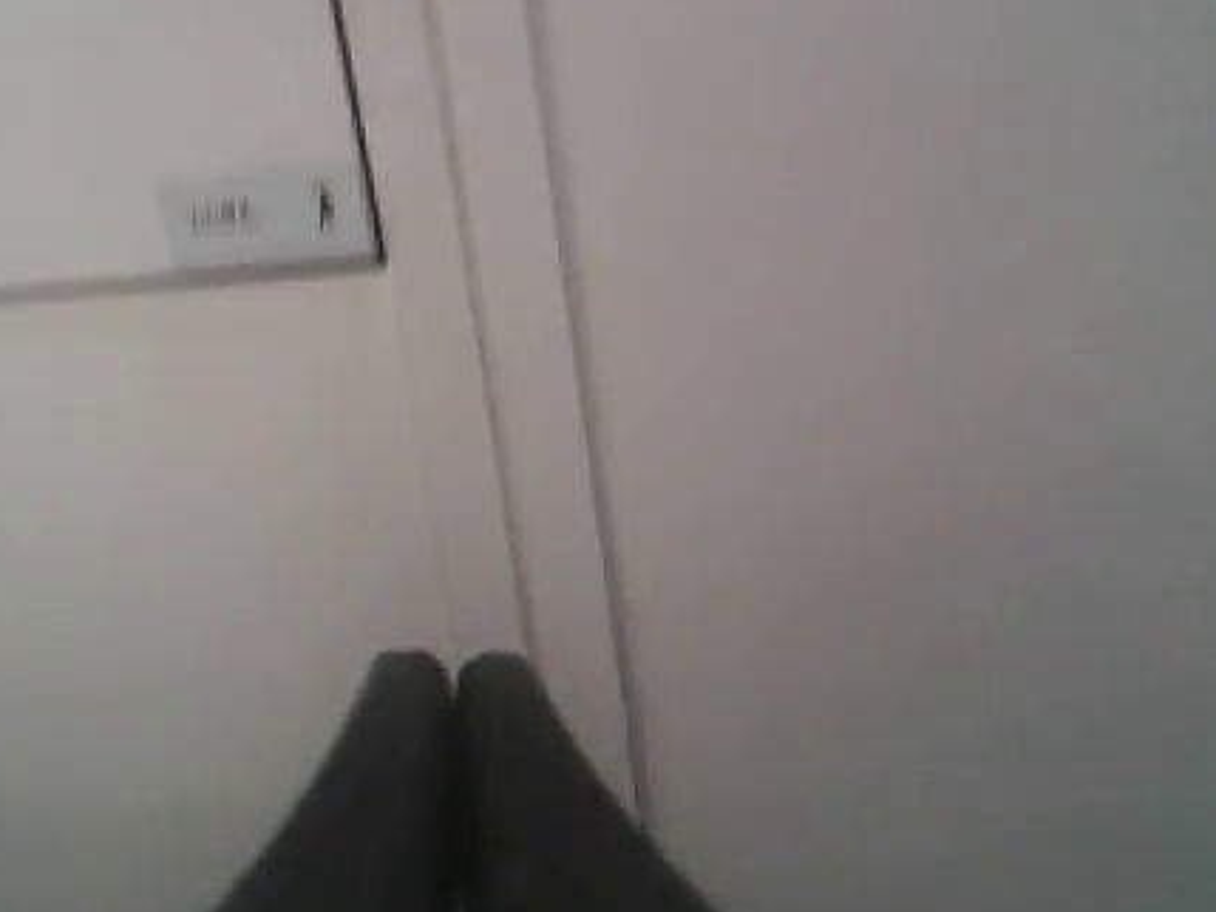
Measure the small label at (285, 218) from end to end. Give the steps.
True span ≈ 12.9 cm
Edges: (164, 227), (367, 212)
Span in the image = √((367 − 164)² + (227 − 212)²) = 204 px
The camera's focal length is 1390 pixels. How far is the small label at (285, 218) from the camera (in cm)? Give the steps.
Distance = focal length × true span / span in the image = 1390 × 12.9 / 204 = 87.9 cm
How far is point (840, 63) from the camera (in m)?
0.75
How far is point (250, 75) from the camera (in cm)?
81.6
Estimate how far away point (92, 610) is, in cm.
98.8
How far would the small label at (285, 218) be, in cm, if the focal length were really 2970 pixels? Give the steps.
Distance = focal length × true span / span in the image = 2970 × 12.9 / 204 = 187.8 cm
